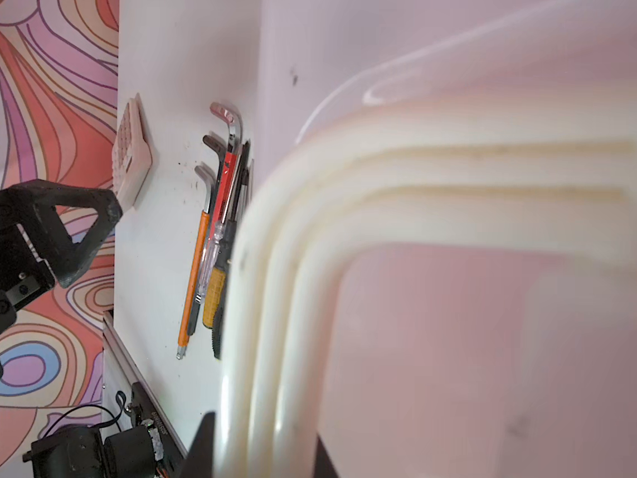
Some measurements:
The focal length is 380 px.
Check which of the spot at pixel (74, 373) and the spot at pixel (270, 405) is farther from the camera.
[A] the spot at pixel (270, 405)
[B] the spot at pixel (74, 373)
B
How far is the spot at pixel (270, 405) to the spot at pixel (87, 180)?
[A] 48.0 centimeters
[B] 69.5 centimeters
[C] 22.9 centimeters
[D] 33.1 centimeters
B
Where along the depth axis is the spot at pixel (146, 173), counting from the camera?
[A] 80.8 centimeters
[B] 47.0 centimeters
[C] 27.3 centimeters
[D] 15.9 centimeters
B
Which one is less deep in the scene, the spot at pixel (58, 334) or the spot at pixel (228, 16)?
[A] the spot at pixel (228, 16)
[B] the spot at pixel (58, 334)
A
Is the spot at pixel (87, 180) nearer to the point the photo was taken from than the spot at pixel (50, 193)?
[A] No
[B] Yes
A
